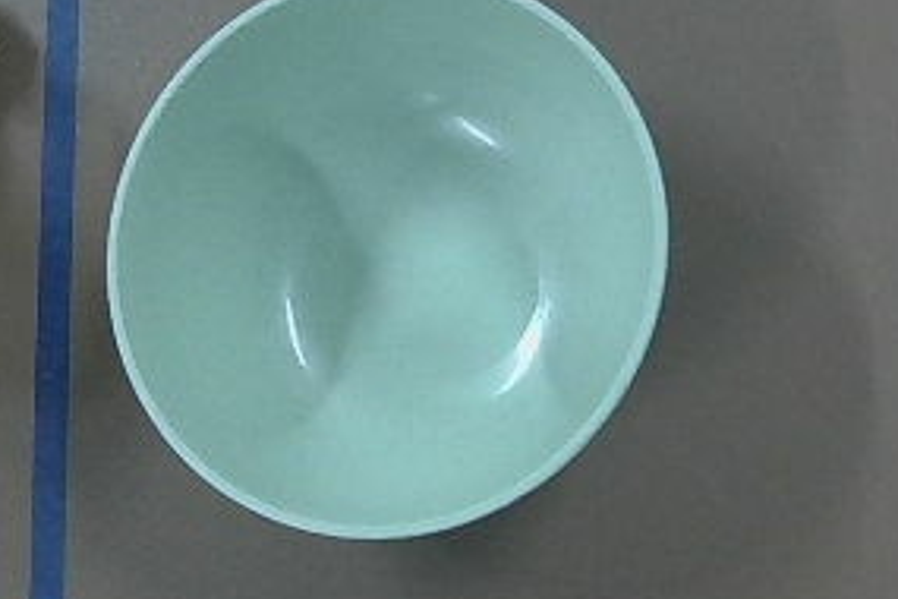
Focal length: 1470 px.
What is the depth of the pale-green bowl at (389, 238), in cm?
35.3
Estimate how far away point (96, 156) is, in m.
0.42
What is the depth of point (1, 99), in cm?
42.5
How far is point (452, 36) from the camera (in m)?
0.36
